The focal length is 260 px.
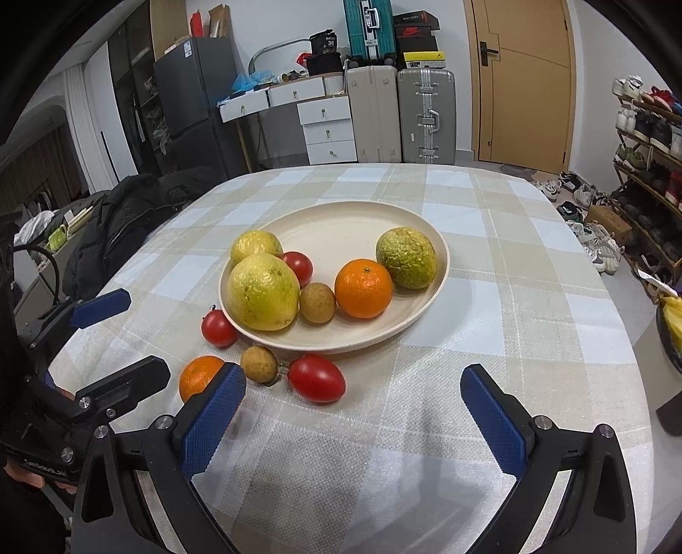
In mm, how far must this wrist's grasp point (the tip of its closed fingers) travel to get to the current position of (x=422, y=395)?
50

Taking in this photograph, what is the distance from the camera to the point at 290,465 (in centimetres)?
12.3

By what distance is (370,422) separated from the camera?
0.138 m

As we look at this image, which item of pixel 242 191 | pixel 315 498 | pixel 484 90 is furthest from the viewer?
pixel 484 90

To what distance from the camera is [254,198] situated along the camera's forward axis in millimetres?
412

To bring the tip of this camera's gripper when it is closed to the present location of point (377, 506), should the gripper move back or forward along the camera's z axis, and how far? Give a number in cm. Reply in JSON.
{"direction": "back", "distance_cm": 2.7}

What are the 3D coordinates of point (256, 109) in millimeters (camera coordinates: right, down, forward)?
(-654, -1265, 1355)

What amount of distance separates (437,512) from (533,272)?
8.54 inches

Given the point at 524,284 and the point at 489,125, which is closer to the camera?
the point at 524,284

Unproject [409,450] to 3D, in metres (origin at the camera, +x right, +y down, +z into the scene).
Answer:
(0.031, 0.084, 0.123)

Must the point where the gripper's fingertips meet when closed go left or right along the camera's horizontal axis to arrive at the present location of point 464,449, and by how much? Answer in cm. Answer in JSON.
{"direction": "right", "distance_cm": 6.1}

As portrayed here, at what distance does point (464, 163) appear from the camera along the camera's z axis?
1.737 m

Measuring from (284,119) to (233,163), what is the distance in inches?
21.88

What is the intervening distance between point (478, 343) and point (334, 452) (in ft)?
0.386

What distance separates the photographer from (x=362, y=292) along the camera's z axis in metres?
0.169

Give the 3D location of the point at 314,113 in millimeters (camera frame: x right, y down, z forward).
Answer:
(-245, -1170, 1364)

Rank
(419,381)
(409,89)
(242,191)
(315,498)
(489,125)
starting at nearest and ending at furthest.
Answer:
(315,498) < (419,381) < (242,191) < (409,89) < (489,125)

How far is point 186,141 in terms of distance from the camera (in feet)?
5.161

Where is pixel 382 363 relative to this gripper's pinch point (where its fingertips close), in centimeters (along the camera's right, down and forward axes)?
(1.8, 0.7, 3.6)

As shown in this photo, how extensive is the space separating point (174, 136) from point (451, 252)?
8.138 ft

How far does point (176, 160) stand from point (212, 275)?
2403 mm

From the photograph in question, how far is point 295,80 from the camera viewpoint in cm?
122.9

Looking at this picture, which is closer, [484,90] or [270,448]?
[270,448]

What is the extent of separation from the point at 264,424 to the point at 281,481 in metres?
0.039

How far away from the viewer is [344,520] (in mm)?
97

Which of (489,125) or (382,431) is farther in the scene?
(489,125)

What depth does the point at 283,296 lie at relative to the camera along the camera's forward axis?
164 millimetres
